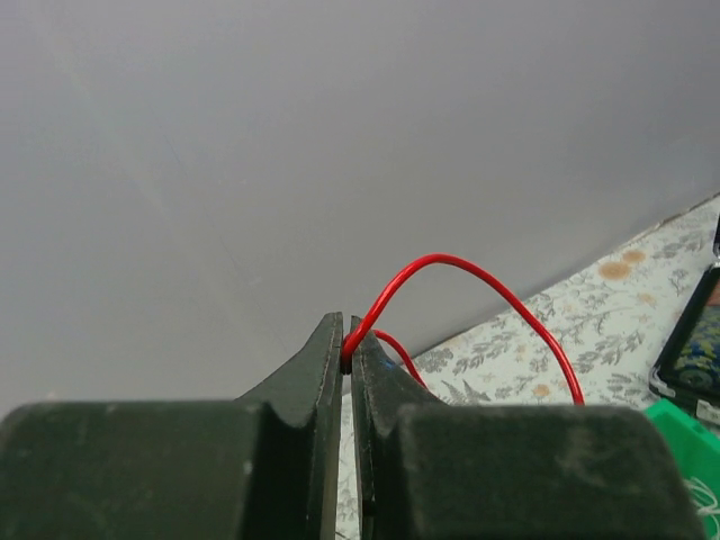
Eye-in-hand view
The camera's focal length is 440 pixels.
<question>Which is at a greater distance from the camera, pixel 98,298 or pixel 609,149?</question>
<answer>Pixel 609,149 is further.</answer>
<question>Is pixel 494,142 further back in the scene than pixel 422,351? True or false?</question>
<answer>false</answer>
<question>Where along the depth axis is pixel 533,138, counting from the camera, in mm? No need to be exact.</question>
<answer>It's 533mm away.</answer>
<question>What distance is pixel 649,396 from the camera at, in mm? No need to be exact.</question>
<answer>It's about 470mm away.</answer>
<question>does the camera sit more than 800mm from pixel 631,30
True or false?</question>
<answer>false</answer>
<question>If you measured straight from pixel 609,149 to pixel 533,138 with a ruler, what would you get, in mm? No need to be exact.</question>
<answer>That's roughly 129mm.</answer>
